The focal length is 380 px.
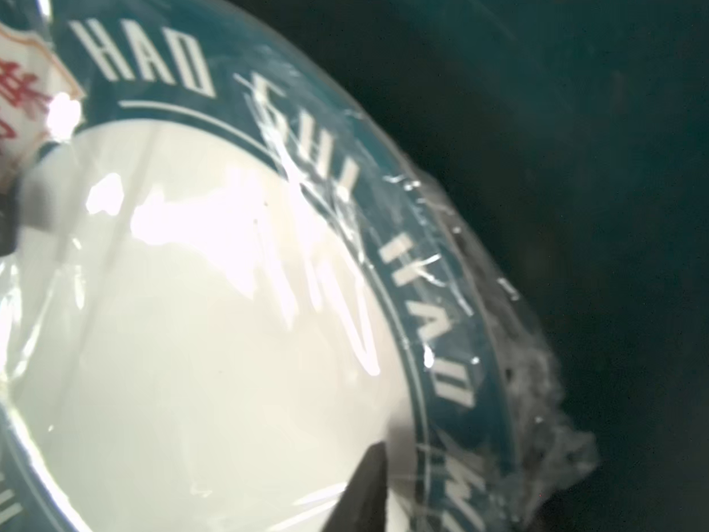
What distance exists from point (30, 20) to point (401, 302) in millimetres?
98

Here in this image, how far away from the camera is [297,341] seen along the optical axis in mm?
98

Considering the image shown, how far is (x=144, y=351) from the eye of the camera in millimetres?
121

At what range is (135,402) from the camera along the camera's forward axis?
127 millimetres

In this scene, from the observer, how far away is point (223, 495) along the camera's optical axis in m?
0.12

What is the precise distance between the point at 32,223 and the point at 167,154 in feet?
0.17

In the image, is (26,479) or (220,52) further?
(26,479)

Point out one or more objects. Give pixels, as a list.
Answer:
- plastic wrap (549, 387)

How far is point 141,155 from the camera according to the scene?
104 millimetres

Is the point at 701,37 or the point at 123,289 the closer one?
the point at 701,37

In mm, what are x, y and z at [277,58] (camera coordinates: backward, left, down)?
(-73, 13, -36)

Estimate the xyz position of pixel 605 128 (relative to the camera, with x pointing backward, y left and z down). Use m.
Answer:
(-0.073, -0.053, -0.027)

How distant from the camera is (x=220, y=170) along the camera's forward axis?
0.312 feet

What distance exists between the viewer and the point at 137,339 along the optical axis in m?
0.12

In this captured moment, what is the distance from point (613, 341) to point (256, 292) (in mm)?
85

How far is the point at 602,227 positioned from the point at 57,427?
168 millimetres

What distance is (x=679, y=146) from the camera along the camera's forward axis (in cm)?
6.7
